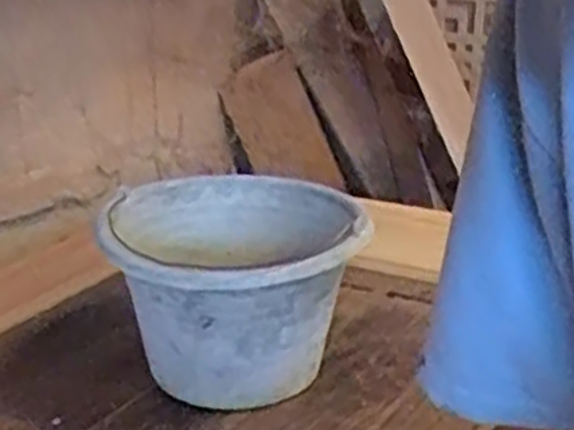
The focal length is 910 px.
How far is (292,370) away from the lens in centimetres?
82.8

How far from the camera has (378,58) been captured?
1786 mm

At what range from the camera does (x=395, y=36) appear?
5.926 ft

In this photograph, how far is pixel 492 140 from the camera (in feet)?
1.191

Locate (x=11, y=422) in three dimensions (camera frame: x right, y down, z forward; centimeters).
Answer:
(-25.2, 19.0, 82.1)

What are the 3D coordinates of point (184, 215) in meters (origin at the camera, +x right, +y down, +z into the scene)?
(-0.107, 0.001, 0.953)

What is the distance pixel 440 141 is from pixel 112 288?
0.914 m

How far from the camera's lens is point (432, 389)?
1.387 ft

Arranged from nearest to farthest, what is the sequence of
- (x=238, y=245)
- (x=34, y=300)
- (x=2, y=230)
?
(x=238, y=245) → (x=34, y=300) → (x=2, y=230)

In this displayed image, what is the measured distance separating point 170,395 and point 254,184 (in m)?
0.255

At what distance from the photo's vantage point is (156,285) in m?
0.753

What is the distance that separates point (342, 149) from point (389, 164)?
0.472 feet

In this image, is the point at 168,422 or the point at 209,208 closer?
the point at 168,422

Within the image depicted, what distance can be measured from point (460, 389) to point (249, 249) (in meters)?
0.561

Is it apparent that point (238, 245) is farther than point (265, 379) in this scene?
Yes

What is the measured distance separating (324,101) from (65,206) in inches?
24.87

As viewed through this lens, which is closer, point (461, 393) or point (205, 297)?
point (461, 393)

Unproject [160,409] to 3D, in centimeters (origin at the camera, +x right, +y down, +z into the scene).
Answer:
(-11.9, 18.2, 84.7)

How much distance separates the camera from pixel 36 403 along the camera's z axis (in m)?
0.848

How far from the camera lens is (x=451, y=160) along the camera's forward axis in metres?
1.800

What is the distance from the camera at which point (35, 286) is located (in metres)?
1.117

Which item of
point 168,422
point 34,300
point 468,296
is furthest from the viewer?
point 34,300

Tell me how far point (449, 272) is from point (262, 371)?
0.427 metres
